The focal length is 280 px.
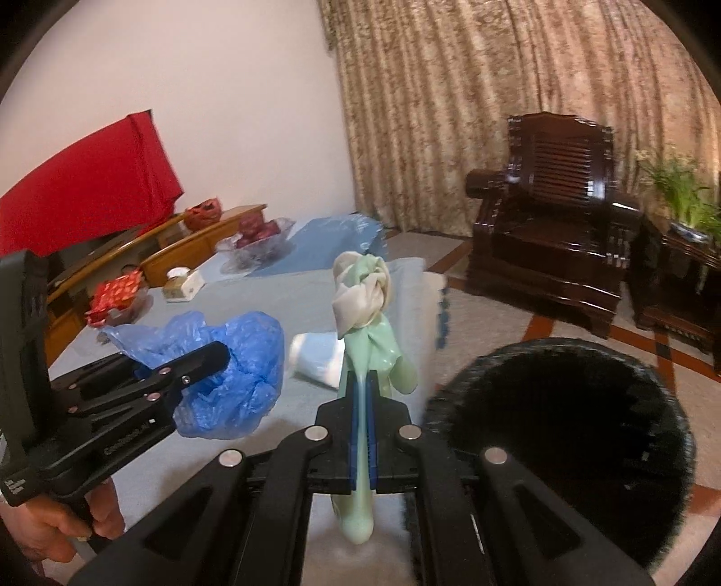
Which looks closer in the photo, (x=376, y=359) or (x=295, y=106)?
(x=376, y=359)

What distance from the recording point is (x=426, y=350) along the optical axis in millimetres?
374

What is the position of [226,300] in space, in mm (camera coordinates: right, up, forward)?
(-321, 15, 611)

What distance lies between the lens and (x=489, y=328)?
1.127 metres

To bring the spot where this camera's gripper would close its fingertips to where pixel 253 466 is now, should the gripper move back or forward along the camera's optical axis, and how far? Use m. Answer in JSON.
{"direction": "back", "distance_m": 0.060}

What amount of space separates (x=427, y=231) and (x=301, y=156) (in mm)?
1267

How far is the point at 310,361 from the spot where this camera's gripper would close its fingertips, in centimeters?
22.1

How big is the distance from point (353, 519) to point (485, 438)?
0.308 m

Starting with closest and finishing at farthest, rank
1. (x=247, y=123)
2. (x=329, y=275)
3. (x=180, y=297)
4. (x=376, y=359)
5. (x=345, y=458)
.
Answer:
(x=345, y=458), (x=376, y=359), (x=329, y=275), (x=180, y=297), (x=247, y=123)

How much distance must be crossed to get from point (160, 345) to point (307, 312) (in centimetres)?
35.7

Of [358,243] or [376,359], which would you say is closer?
[376,359]

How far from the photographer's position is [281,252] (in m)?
0.809

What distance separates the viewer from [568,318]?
3.445ft

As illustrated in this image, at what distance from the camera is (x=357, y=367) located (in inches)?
4.75

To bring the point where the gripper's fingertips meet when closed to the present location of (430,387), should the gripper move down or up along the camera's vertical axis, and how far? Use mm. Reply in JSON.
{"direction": "down", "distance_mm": 63}

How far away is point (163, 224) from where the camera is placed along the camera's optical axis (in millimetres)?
1122

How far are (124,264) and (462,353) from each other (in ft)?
6.307

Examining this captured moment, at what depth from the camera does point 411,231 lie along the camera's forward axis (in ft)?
7.885

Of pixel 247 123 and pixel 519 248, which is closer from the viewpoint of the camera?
pixel 519 248

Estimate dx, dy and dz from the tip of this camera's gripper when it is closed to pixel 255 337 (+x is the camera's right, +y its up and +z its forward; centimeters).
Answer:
(-7.0, 1.7, 4.3)

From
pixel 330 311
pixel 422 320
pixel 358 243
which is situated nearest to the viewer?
pixel 422 320

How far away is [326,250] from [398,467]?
30.53 inches

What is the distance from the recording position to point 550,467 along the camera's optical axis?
1.026 ft

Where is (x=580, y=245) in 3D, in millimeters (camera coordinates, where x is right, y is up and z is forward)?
(960, 268, 904)

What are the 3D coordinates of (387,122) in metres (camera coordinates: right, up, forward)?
(0.233, 1.581, 1.989)

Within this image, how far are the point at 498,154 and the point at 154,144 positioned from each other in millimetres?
2163

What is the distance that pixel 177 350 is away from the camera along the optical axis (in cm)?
15.0
